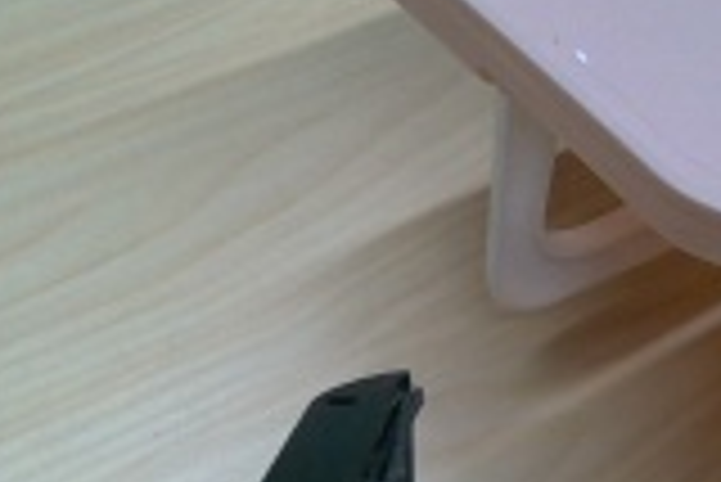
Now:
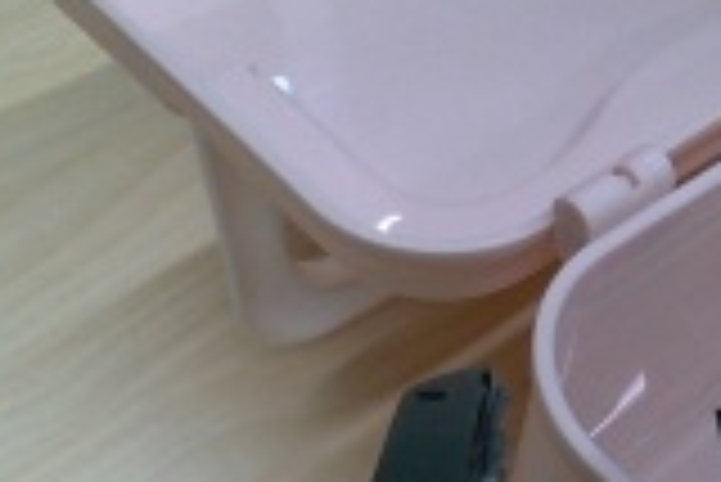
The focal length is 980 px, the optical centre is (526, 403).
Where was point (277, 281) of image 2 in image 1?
[522, 246]
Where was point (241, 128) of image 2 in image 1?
[578, 94]
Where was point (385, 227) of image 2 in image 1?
[718, 197]
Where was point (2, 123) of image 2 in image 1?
[247, 79]
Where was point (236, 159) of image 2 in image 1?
[559, 124]
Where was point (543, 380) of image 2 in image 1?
out of view
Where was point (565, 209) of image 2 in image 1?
out of view
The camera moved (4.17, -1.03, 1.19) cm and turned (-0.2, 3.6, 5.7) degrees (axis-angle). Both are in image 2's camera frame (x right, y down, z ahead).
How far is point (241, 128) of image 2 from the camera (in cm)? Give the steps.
Same point in image 1: (578, 94)
Lens distortion: small
With the camera's turn undone = (578, 94) rotated by (0.2, -3.6, -5.7) degrees = (485, 90)
Disparity in x = 485 − 241 = 244 px
Pixels from centre = 485 − 526 = -41 px
Depth = (focal length × move right − pixels from centre × move ahead) ÷ disparity = (980 × 4.17 − (-41) × 1.19) ÷ 244 = (4086.6 − (-48.79)) ÷ 244 = 4135.39 ÷ 244 = 16.9 cm
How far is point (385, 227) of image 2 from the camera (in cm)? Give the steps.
Same point in image 1: (718, 197)
Lens distortion: small
With the camera's turn undone = (718, 197) rotated by (0.2, -3.6, -5.7) degrees = (634, 181)
Disparity in x = 634 − 385 = 249 px
Pixels from centre = 634 − 526 = 108 px
Depth = (focal length × move right − pixels from centre × move ahead) ÷ disparity = (980 × 4.17 − 108 × 1.19) ÷ 249 = (4086.6 − 128.52) ÷ 249 = 3958.08 ÷ 249 = 15.9 cm
